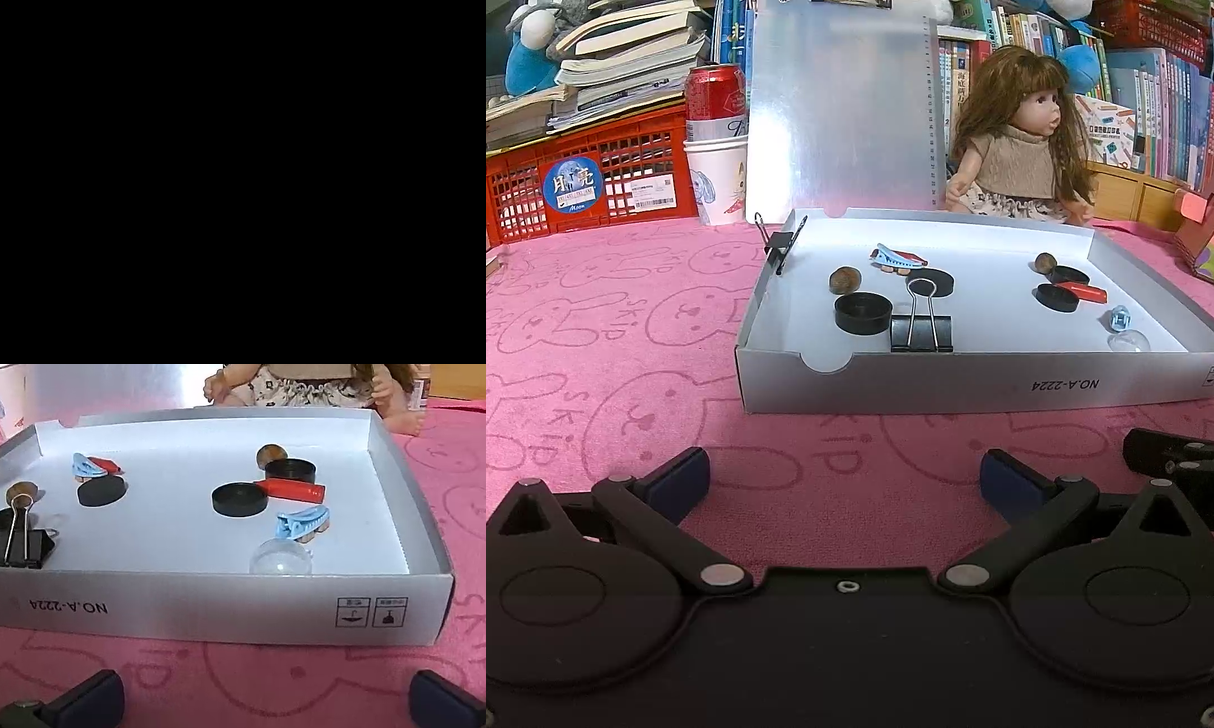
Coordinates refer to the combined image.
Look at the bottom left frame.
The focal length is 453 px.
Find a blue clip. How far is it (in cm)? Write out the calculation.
Location: (303, 524)
Edge pixels: (275, 531), (329, 518)
Span in pixels = √((329 − 275)² + (531 − 518)²) = 56 px
Actual span ≈ 3.1 cm
Distance = focal length × actual span / span in pixels = 453 × 3.1 / 56 = 25.1 cm
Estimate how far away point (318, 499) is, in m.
0.27
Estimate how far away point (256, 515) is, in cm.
26.6
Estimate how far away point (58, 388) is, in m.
0.43
